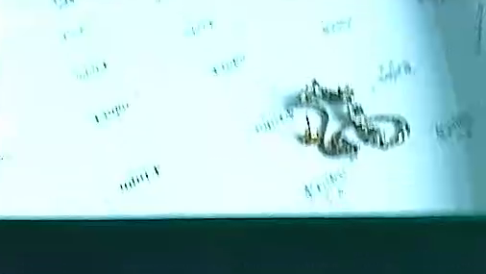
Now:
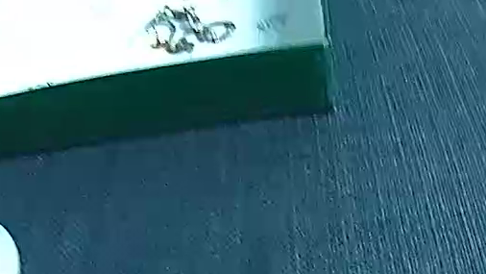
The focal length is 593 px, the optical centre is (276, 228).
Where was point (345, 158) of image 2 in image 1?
out of view
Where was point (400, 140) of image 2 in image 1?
out of view
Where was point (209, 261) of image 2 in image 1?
out of view
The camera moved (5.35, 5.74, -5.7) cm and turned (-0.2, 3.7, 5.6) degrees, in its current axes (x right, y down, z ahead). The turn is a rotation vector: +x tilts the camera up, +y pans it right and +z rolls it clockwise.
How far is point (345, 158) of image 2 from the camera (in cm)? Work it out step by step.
Same point in image 1: out of view, so can't triangulate
Depth ~ 22.6 cm
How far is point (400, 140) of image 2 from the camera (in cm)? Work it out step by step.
Same point in image 1: out of view, so can't triangulate
Depth ~ 22.8 cm
